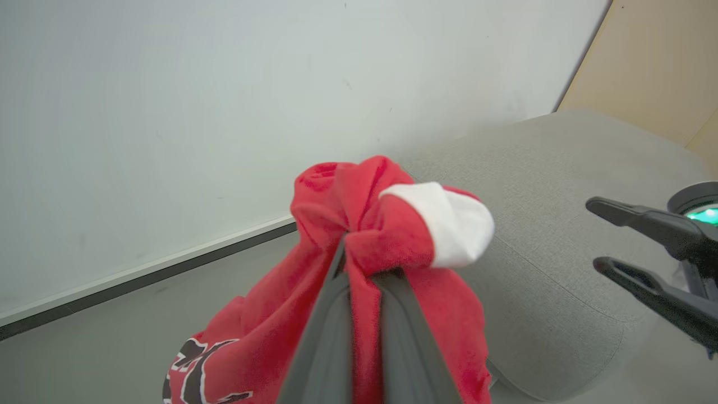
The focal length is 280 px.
the beige panel located at [656, 67] observed depth ... 1137 mm
far object pixel [632, 138] vs pixel [236, 71] ... pixel [632, 138]
camera-nearest of pixel [643, 200] and pixel [648, 87] ... pixel [643, 200]
depth at pixel [526, 325] ... 451 mm
viewer distance to pixel [487, 177] ... 576 mm
camera-to-pixel [117, 249] distance ... 600 mm
